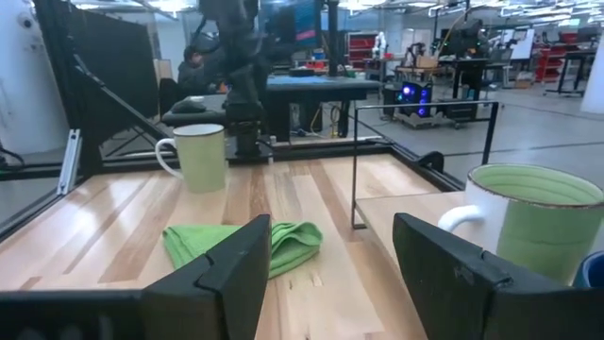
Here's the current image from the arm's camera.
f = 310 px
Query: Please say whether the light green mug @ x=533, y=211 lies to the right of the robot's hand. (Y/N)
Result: Y.
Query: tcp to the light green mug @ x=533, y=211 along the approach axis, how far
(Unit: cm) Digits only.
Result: 8.6
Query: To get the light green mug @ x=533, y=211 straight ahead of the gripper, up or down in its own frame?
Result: down
